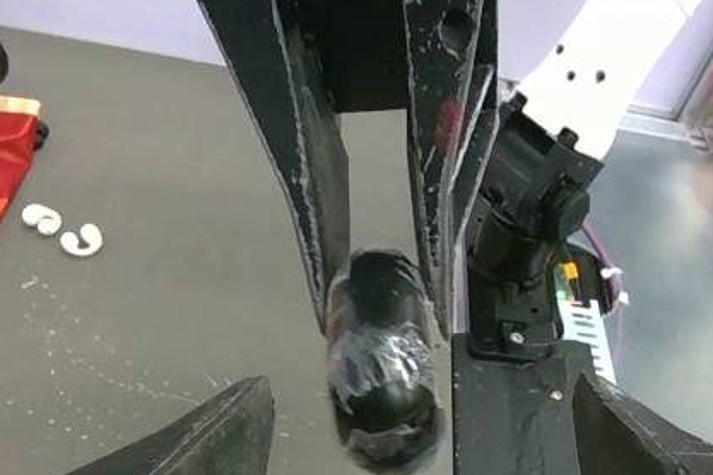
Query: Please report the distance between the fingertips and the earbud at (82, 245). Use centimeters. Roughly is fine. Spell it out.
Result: Forty-four centimetres
